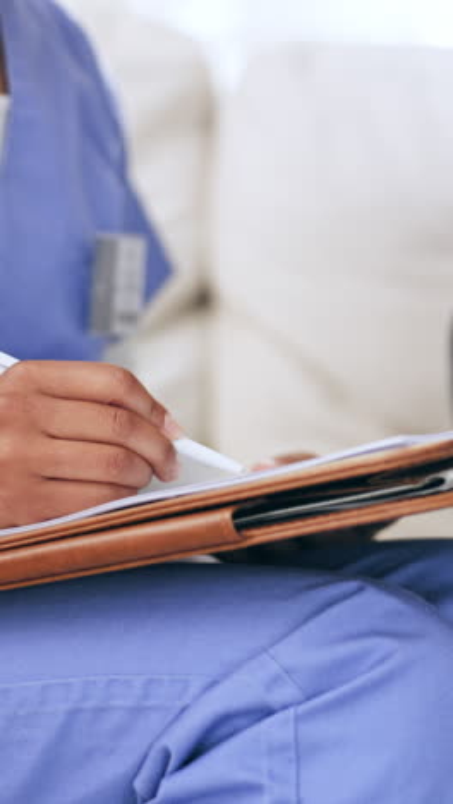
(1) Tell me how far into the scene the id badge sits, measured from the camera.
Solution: 38.7 in.
